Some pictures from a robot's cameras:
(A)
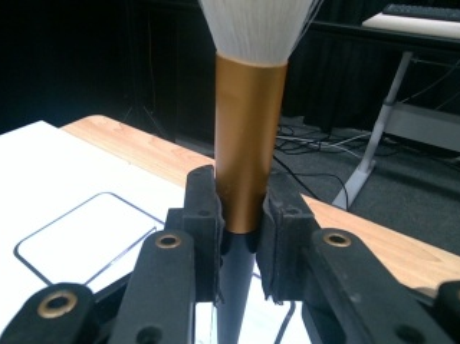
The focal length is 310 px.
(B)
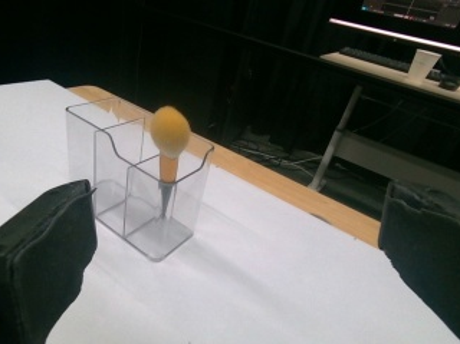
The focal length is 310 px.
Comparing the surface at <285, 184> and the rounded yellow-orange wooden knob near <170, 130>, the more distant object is the surface at <285, 184>.
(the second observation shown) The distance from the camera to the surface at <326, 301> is 28.9 cm.
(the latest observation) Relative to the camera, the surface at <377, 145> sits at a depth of 160.7 cm.
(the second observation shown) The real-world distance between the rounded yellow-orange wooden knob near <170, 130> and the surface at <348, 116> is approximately 154.0 cm.
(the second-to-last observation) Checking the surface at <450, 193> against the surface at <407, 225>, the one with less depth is the surface at <407, 225>.
